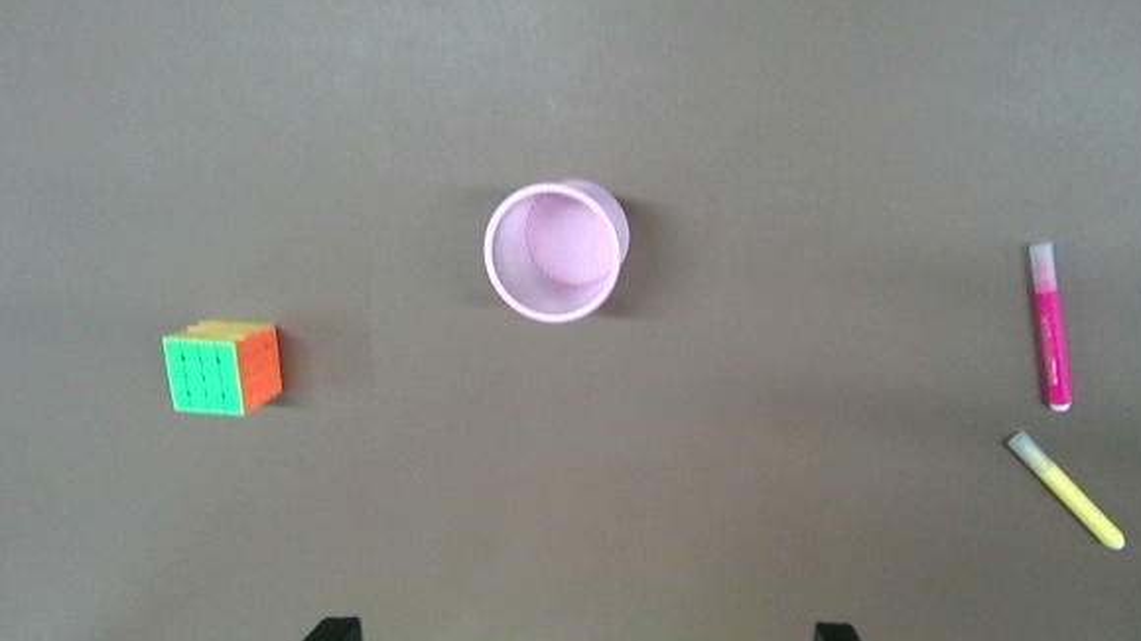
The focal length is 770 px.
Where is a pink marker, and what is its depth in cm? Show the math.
Pixel: (1057, 381)
Edges: (1042, 243), (1060, 411)
Span in the image = √((1060 - 1042)² + (411 - 243)²) = 169 px
True span ≈ 13.1 cm
Distance = focal length · true span / span in the image = 770 · 13.1 / 169 = 59.7 cm
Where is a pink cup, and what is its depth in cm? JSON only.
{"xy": [558, 235], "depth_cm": 58.0}
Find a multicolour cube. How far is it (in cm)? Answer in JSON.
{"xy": [221, 361], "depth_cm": 58.2}
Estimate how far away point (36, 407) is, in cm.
67.8
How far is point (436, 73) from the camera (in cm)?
55.9
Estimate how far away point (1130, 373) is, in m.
0.58
